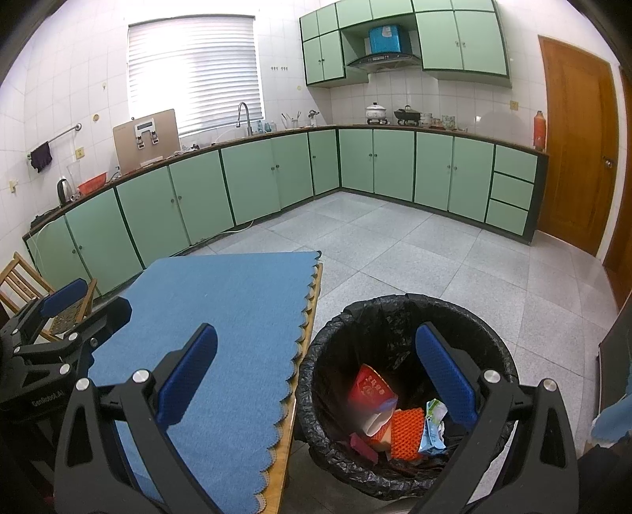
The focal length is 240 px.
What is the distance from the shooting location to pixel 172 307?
48.0cm

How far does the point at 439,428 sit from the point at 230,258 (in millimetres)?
657

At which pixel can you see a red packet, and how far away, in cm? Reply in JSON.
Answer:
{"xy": [369, 390], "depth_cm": 43.6}

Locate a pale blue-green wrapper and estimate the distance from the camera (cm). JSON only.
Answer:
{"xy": [433, 427], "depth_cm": 35.0}

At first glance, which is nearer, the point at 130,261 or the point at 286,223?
the point at 130,261

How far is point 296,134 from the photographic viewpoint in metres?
2.035

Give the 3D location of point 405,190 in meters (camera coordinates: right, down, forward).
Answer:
(0.818, -0.647, 2.125)

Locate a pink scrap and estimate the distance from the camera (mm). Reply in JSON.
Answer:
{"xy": [362, 445], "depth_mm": 385}

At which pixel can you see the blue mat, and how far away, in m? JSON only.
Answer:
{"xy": [221, 316], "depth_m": 0.451}

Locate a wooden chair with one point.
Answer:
[24,285]

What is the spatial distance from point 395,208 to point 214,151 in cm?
164.7

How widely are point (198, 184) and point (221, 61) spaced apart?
1381 millimetres

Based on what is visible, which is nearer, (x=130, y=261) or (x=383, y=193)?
(x=130, y=261)

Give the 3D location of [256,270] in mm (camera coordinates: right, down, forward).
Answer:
(-151, 29, 579)

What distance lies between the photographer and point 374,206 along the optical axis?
223.8 centimetres

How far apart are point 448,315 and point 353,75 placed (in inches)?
105.75

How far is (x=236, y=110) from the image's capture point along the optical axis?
2002 mm

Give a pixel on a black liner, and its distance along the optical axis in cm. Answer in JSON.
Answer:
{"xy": [407, 312], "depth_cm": 42.2}

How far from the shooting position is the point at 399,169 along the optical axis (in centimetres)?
206.0

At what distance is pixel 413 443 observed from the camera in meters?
0.339

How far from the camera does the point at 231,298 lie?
49.7cm

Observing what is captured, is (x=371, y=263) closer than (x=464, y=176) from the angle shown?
Yes

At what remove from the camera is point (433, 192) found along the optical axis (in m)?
1.914
